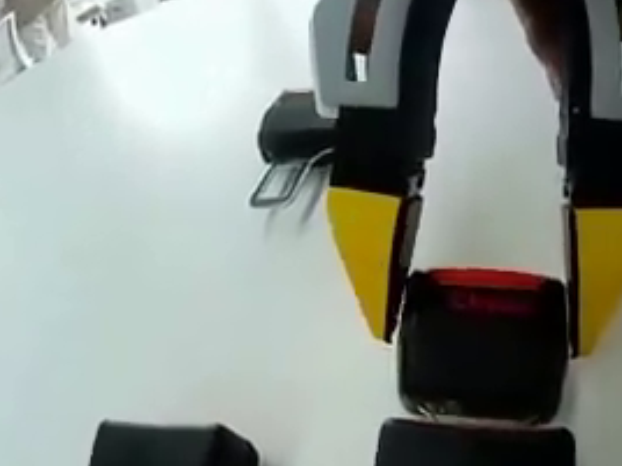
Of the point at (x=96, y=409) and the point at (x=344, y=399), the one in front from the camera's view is the point at (x=344, y=399).
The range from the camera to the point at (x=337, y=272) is 19 cm.
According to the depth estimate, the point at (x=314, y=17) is 13 cm from the camera.
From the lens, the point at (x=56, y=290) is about 24 cm away.
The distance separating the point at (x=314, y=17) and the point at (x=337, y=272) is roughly 10 cm.
